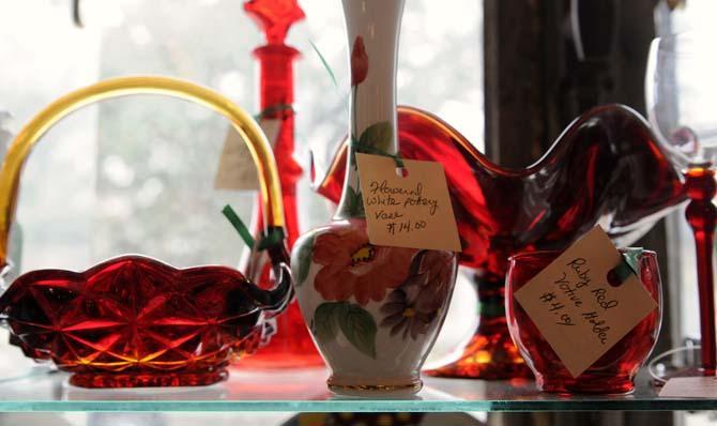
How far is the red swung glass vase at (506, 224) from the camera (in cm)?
71.4
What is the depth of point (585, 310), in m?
0.567
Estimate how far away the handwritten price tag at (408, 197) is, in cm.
59.3
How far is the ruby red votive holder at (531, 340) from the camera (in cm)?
57.6
